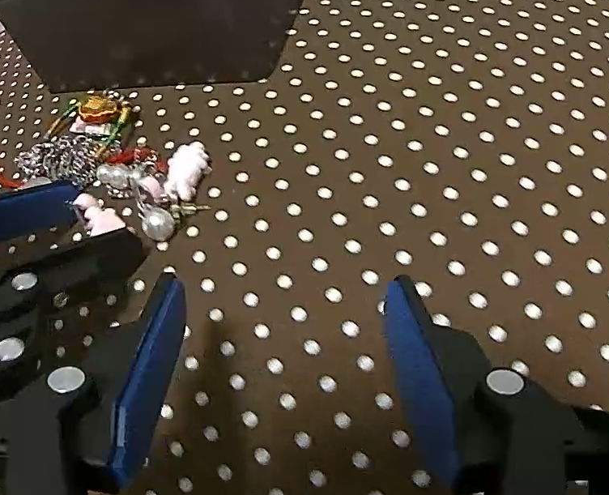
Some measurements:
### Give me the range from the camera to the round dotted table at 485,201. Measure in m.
0.153

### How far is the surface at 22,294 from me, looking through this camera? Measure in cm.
12.0

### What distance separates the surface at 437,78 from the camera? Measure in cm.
18.5

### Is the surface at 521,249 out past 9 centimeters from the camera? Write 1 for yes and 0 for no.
1

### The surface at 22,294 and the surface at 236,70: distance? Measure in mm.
133

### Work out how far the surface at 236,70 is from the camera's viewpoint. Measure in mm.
205

